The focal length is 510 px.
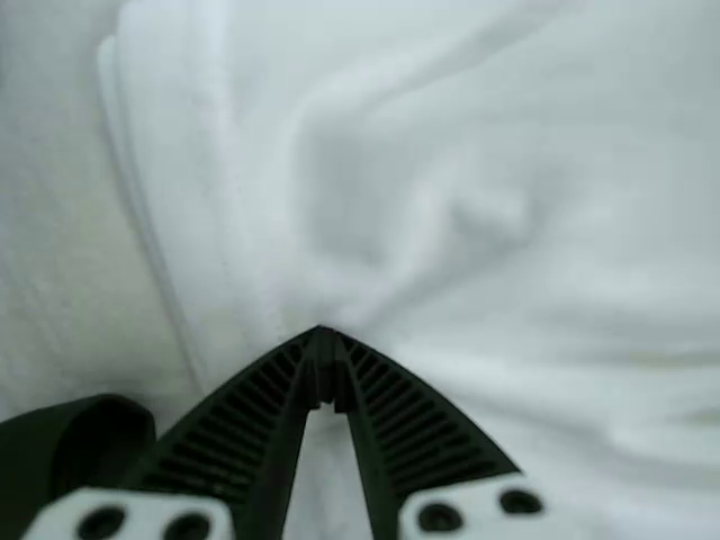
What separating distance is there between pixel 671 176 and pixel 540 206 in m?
0.04

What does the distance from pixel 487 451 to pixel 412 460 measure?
0.01 meters

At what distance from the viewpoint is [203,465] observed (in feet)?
0.30

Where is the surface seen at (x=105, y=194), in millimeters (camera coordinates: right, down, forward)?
(-59, -18, 117)

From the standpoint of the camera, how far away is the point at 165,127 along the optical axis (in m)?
0.12

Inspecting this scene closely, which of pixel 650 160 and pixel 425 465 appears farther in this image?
pixel 650 160

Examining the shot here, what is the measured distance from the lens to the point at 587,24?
4.69 inches

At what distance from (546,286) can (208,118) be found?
8.6 centimetres

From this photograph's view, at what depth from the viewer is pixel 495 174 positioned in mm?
117

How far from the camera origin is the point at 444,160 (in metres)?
0.12

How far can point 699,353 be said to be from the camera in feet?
0.41

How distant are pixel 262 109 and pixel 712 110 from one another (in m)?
0.10

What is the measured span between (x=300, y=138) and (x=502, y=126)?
46 mm

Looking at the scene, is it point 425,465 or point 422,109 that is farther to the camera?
point 422,109

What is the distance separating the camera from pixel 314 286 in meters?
0.14

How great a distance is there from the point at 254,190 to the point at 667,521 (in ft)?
0.47

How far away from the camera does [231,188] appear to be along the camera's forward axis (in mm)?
132

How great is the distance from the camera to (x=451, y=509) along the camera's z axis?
0.08 metres

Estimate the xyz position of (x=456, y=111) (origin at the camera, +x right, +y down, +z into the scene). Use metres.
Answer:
(0.022, -0.036, 0.115)

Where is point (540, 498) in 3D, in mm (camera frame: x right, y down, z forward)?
(28, 35, 78)
